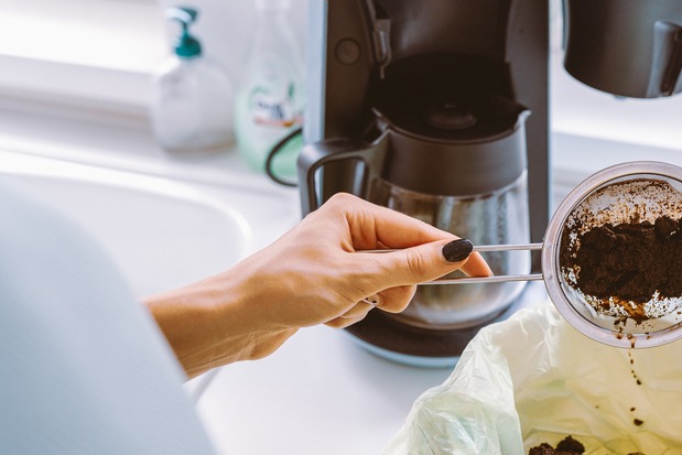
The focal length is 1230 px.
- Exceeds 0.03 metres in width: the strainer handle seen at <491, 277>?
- no
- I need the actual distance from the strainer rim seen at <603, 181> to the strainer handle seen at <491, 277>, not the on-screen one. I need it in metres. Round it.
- The segment joining the strainer rim seen at <603, 181> and the strainer handle seen at <491, 277> has a length of 0.08 metres.
